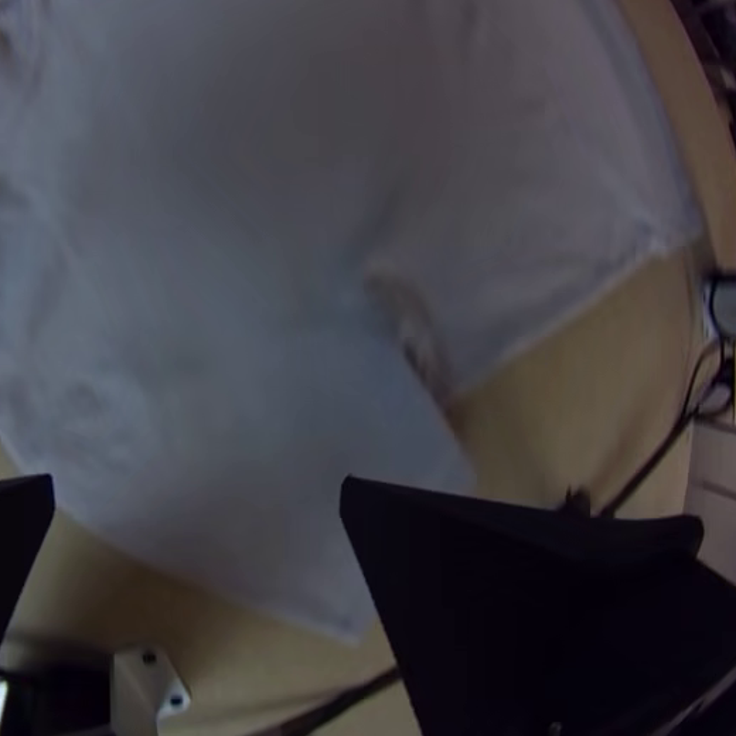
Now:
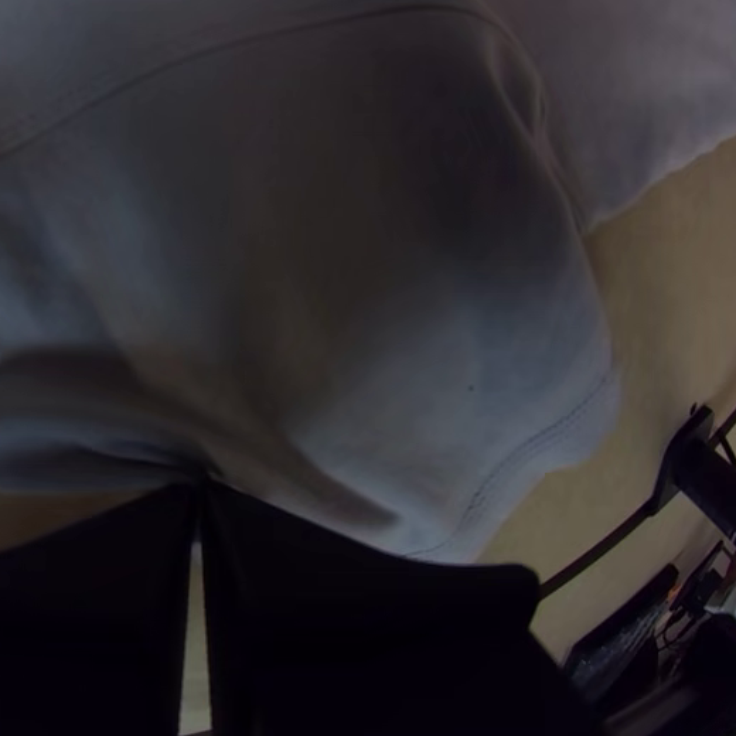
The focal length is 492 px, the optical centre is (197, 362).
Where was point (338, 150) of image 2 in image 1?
[338, 371]
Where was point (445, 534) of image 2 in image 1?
hidden
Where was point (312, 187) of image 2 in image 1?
[327, 388]
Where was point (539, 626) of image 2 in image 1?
hidden
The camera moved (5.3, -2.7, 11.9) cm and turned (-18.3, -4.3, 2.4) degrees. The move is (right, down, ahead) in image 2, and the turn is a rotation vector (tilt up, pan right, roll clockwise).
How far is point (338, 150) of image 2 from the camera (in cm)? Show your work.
Match in image 1: (338, 371)
Lens distortion: too large to triangulate
Estimated depth ≈ 8.6 cm
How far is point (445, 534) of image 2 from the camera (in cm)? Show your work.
Match in image 1: hidden, so can't triangulate
Estimated depth ≈ 13.0 cm
